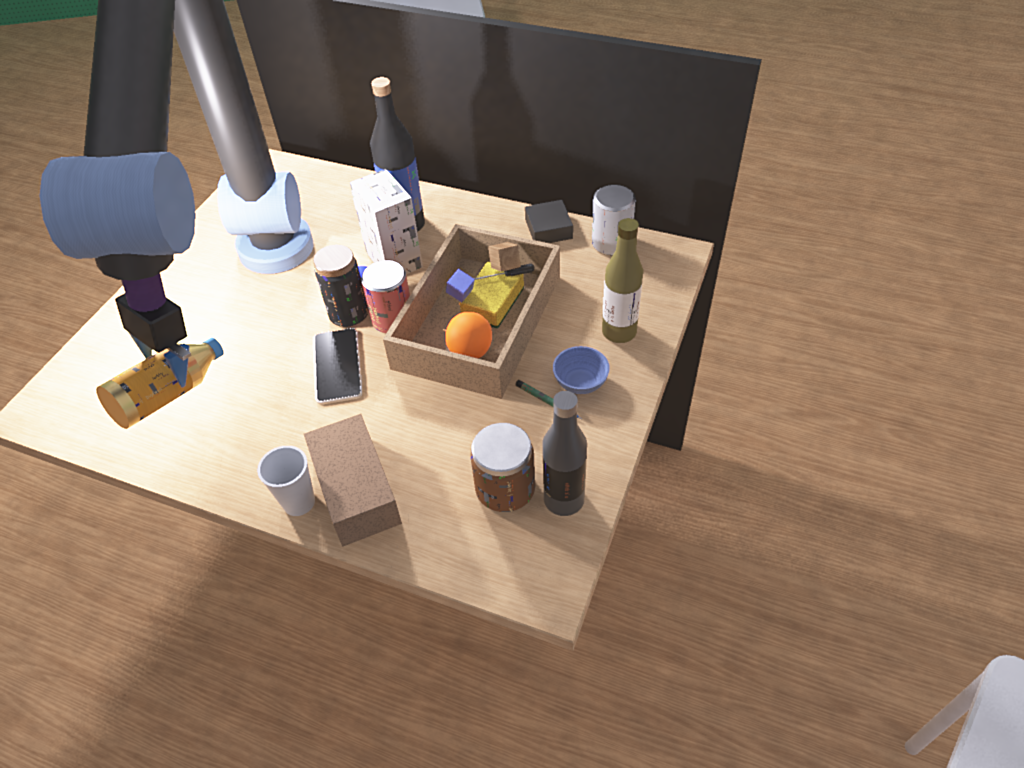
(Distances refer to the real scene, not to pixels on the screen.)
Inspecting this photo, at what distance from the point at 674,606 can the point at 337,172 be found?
123.7 centimetres

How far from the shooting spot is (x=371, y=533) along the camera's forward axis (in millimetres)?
1166

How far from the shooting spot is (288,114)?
1812 mm

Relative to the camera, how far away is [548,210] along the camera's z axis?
1.566 m

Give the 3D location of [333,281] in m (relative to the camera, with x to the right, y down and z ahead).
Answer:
(-0.294, -0.169, 1.346)

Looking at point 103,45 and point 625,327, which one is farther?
point 625,327

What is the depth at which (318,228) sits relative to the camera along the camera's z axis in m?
1.613

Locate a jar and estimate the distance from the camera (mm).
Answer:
(503, 467), 1106 mm

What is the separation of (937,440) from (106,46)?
2.094m

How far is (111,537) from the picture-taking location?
2.095 meters

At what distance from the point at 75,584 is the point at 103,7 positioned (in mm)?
1537

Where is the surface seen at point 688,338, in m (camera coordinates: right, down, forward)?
(0.403, -0.104, 1.867)

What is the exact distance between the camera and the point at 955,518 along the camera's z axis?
2028 millimetres

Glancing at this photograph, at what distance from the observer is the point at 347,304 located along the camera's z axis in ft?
4.562

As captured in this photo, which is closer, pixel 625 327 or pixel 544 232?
pixel 625 327

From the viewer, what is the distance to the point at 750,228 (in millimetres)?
2752

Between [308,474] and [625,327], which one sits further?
[625,327]

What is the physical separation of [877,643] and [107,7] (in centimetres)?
186.9

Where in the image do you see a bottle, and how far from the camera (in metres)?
(564, 458), 1.068 metres
